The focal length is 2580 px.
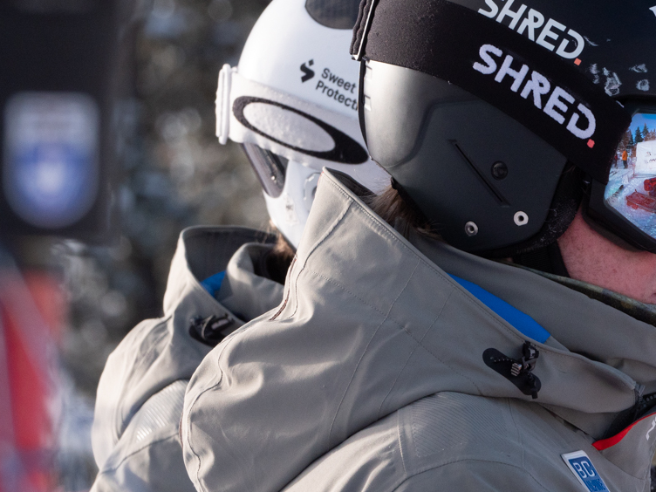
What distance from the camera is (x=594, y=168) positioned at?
3495 mm

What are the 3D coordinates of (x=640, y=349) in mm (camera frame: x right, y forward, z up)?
(405, 3329, -134)

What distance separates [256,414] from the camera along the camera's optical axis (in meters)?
3.18

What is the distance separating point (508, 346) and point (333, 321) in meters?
0.21

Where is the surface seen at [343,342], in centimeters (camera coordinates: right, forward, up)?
(2, 310, -12)

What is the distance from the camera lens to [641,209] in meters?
3.54

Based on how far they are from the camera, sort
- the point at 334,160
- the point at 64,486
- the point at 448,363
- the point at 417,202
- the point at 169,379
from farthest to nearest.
the point at 64,486
the point at 334,160
the point at 169,379
the point at 417,202
the point at 448,363

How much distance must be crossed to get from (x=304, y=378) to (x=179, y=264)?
2.71 meters

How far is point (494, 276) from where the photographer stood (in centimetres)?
330

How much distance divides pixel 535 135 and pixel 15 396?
115 cm

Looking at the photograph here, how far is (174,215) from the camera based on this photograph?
2194 cm

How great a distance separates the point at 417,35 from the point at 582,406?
28.3 inches

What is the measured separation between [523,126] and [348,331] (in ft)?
1.95

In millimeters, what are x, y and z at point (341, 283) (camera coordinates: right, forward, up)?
(17, 3178, -46)

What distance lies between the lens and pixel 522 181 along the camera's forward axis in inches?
139

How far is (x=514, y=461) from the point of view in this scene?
9.54 feet

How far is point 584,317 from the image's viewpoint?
3.28m

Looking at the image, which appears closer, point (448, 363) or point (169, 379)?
point (448, 363)

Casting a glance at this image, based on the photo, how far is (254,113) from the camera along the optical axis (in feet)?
21.5

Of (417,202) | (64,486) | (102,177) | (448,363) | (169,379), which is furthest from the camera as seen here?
(64,486)

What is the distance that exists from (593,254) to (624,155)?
0.15 meters

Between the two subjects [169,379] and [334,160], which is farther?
[334,160]

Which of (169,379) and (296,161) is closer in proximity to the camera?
(169,379)
